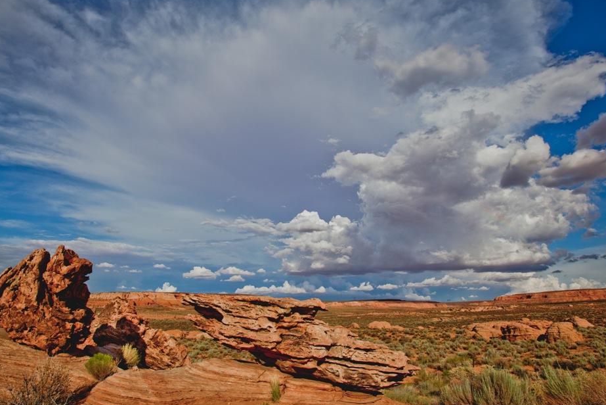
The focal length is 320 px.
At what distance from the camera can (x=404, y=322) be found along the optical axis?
56062mm

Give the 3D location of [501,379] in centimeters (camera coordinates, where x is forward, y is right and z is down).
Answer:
(1171, 720, 644)

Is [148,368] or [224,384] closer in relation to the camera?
[224,384]

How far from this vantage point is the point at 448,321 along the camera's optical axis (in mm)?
58233

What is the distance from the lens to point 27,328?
11569mm

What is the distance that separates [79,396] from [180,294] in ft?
14.5

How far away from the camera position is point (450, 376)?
17.9m

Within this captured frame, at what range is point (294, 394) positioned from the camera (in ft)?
37.2

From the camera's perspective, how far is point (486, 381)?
38.9 ft

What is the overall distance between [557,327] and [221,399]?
31.7 metres

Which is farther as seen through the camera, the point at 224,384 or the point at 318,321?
the point at 318,321

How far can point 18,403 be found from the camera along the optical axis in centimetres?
784

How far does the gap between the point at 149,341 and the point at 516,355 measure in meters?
25.1

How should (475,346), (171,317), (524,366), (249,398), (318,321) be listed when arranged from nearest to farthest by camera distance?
(249,398) → (318,321) → (524,366) → (475,346) → (171,317)

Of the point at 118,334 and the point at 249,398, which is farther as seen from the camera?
the point at 118,334

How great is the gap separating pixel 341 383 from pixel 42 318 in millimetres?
11272

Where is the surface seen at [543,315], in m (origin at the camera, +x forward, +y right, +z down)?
(56.91, 42.26, 19.90)

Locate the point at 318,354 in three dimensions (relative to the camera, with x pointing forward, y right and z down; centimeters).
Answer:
(1196, 55, 568)

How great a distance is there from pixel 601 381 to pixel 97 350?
1744 centimetres

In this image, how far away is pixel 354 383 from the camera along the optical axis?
11.6 metres

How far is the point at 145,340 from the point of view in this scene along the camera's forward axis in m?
14.3

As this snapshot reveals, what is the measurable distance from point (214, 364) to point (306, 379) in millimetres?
3591

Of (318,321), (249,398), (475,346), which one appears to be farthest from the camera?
(475,346)
